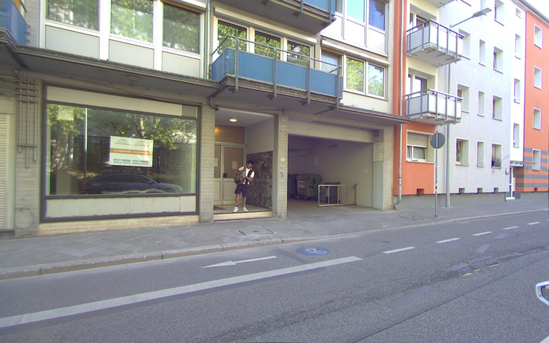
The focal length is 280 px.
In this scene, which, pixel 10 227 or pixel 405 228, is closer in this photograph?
pixel 10 227

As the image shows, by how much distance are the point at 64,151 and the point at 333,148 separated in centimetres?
1189

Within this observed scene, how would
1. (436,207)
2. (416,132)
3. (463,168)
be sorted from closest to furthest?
(436,207) → (416,132) → (463,168)

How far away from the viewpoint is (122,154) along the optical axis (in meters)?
7.30

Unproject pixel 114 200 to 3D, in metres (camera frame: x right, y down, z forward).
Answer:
(-4.15, 0.67, 7.20)

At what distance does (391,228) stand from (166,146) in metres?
9.80

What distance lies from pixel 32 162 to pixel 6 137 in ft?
2.29

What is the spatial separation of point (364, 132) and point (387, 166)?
5.76 feet

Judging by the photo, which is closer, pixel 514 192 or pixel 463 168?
pixel 463 168

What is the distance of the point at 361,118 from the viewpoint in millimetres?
11256

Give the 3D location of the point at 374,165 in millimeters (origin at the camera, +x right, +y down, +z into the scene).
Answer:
(4314, -333, 12441)

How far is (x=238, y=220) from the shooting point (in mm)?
8592

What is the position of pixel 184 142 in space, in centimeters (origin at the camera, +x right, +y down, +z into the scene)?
(-305, -98, 931)

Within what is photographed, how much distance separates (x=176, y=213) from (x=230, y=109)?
3.45 m

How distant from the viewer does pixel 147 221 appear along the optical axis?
24.7 feet

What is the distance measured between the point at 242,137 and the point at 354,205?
5645 millimetres

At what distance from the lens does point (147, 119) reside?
8420 mm

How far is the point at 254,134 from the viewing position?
429 inches

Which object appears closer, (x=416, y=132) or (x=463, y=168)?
(x=416, y=132)

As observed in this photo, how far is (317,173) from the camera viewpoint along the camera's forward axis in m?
15.8

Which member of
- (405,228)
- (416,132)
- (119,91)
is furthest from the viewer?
(416,132)

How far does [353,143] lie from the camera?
1371 cm

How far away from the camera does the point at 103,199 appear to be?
7043mm
